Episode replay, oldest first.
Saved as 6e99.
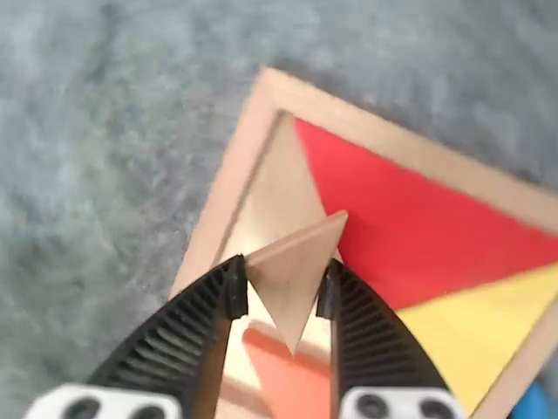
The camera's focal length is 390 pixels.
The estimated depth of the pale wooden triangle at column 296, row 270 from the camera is 12.1 centimetres.
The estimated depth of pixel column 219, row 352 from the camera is 9.8 centimetres.
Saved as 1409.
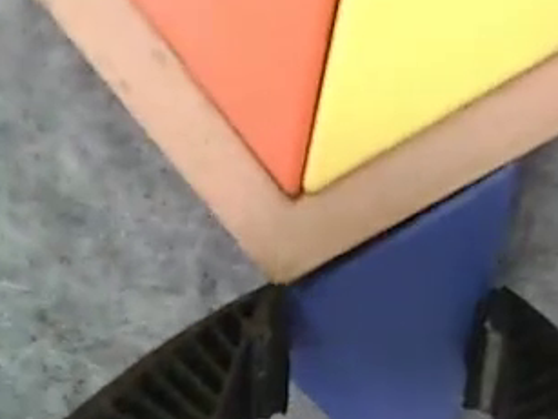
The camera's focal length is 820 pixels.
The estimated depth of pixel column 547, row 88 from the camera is 9.9 centimetres.
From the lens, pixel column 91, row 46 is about 10.3 centimetres away.
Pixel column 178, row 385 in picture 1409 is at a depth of 10.5 centimetres.
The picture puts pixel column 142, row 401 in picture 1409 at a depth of 10.0 centimetres.
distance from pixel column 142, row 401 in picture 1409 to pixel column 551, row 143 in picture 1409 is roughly 6.5 centimetres
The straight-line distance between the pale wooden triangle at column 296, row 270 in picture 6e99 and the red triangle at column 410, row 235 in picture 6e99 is 3.6 centimetres.
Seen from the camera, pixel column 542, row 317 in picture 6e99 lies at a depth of 12.0 centimetres.
